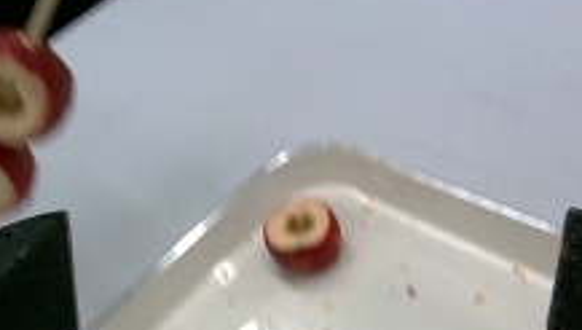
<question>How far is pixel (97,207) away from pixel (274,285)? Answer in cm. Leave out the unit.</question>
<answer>13.0</answer>
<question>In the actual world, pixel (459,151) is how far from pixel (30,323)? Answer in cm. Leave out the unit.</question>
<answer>20.6</answer>
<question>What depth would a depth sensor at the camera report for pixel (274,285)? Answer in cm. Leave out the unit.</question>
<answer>22.7</answer>
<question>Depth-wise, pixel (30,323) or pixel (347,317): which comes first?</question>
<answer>pixel (30,323)</answer>
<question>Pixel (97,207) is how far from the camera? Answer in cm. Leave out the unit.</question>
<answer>30.8</answer>
